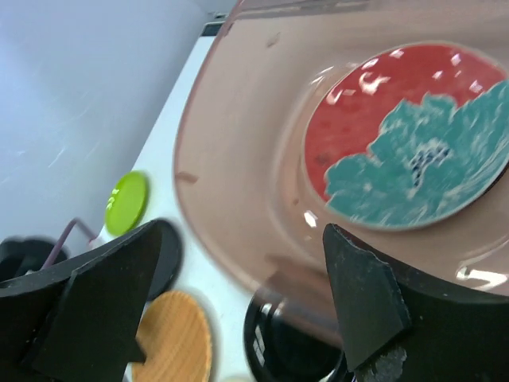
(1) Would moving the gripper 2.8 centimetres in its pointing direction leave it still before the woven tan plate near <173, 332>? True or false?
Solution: true
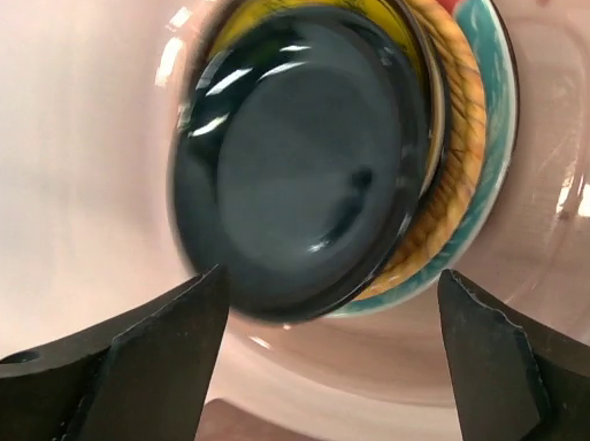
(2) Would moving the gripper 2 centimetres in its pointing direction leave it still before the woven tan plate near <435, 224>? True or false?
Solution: true
